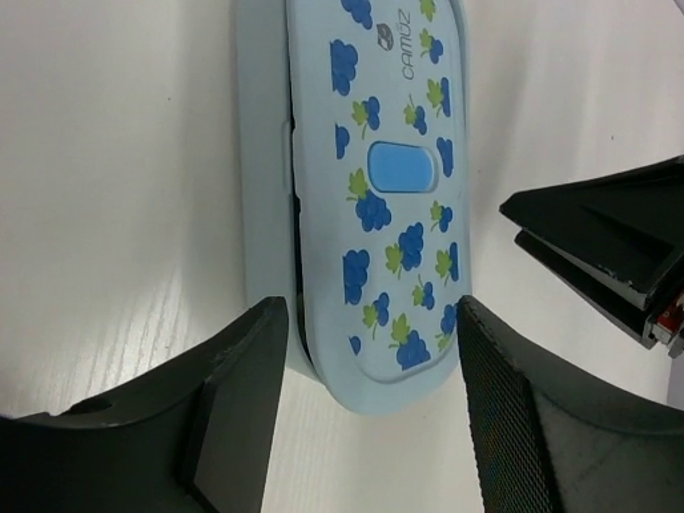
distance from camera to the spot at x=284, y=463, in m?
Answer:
The spot at x=284, y=463 sits about 0.246 m away.
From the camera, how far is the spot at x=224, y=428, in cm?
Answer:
Approximately 9.3 cm.
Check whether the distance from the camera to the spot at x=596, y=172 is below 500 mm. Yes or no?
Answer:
Yes
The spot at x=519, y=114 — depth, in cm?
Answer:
Its depth is about 34.4 cm.
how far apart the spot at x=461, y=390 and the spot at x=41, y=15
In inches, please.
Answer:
Straight line: 11.2 in.
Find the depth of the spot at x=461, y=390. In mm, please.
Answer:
326 mm from the camera.
